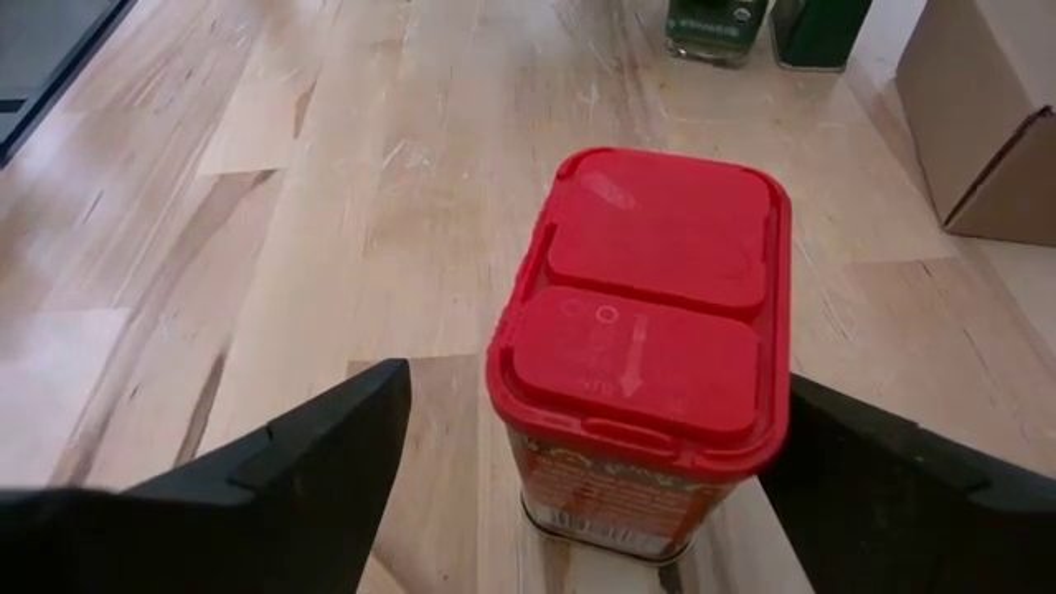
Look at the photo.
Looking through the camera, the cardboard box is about 18.8 centimeters away.
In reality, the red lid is 4.5 centimeters wide.
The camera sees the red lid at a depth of 8.1 centimeters.
